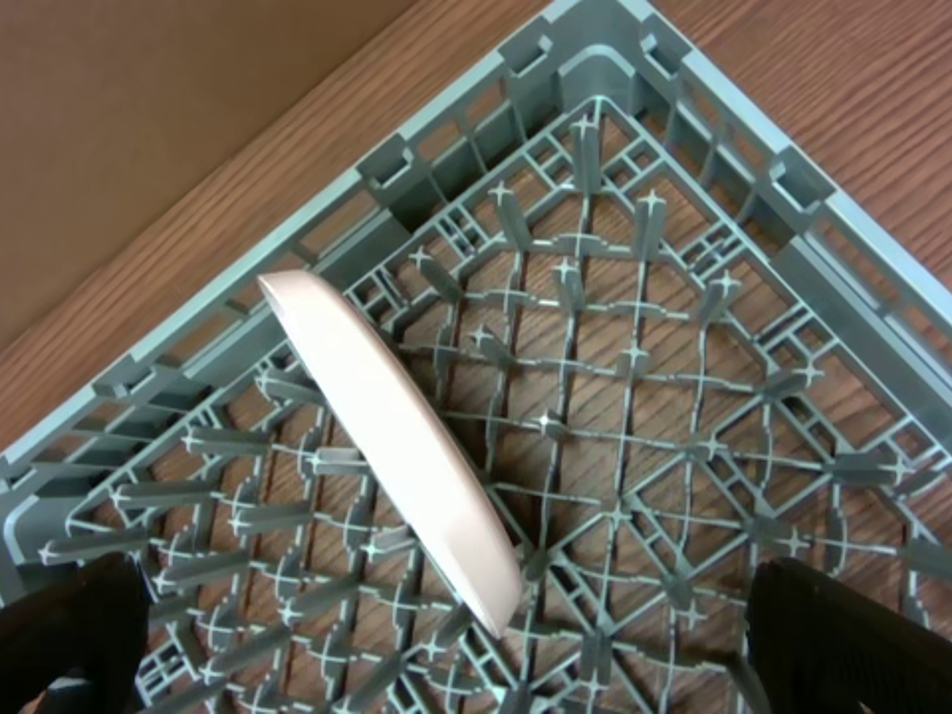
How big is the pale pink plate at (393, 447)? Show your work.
Physical size ≈ 14.6 cm
Edges: (287, 269), (514, 607)
Size in pixels = √((514 - 287)² + (607 - 269)²) = 407 px
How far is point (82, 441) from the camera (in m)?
0.386
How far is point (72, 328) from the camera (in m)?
0.486
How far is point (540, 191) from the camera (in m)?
0.402
